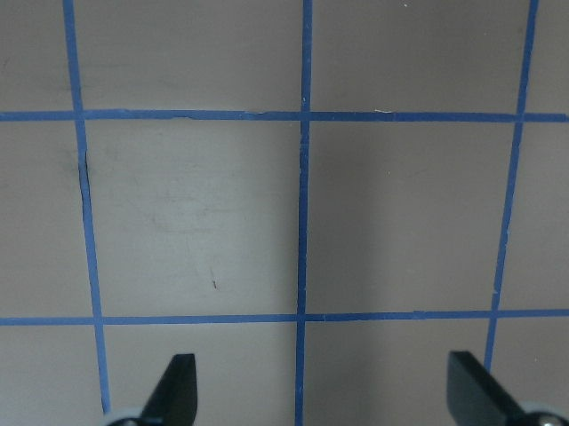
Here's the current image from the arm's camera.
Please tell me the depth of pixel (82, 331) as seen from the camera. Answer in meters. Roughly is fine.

0.49

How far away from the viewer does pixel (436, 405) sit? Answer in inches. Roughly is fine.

21

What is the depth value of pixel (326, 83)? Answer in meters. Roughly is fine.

0.44

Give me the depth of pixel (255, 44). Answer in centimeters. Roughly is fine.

43

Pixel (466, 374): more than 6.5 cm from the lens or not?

yes

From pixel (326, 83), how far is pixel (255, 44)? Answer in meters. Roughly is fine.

0.08

